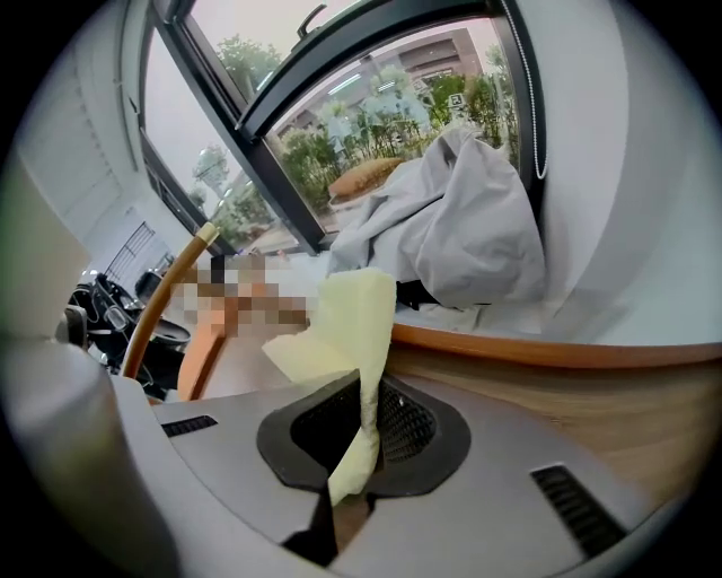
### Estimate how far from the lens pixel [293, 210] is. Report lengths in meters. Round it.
approximately 0.73m

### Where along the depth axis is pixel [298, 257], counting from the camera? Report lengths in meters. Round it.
approximately 0.97m

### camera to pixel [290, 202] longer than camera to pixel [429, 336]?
yes

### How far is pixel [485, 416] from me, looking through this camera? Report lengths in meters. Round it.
approximately 0.07m

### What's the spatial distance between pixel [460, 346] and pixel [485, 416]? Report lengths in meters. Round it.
approximately 0.04m

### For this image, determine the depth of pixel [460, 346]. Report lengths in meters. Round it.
approximately 0.08m

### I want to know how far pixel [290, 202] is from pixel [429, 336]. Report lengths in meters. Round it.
approximately 0.85m

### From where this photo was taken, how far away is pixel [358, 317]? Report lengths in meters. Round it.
approximately 0.10m

